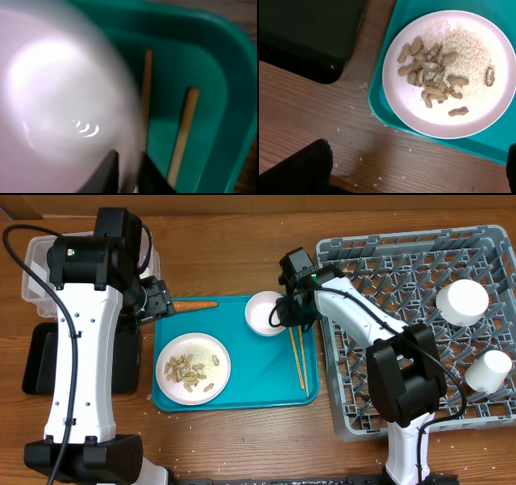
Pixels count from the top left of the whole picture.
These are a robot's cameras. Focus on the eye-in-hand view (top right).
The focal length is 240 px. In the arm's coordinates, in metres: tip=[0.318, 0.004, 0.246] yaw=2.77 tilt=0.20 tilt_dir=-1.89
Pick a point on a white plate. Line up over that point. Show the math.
White plate: pixel (413, 111)
Spot straight below the gripper: (422, 48)
Error right in the picture ≈ -0.013 m
Error up in the picture ≈ -0.098 m
Picture right, in the arm's axes = (cos(yaw), sin(yaw)) = (cos(2.77), sin(2.77)) = (-0.932, 0.363)
Picture up, in the arm's axes = (-sin(yaw), cos(yaw)) = (-0.363, -0.932)
Move = error right × picture right + error up × picture up = -0.013 × (-0.932, 0.363) + (-0.098) × (-0.363, -0.932) = (0.048, 0.087) m
New position = tip + move = (0.318, 0.004) + (0.048, 0.087) = (0.366, 0.091) m
Distance to move = √(0.048² + 0.087²) = 0.099 m
Lined up to begin with (within 0.02 m)? 0.099 ≥ 0.02, so no
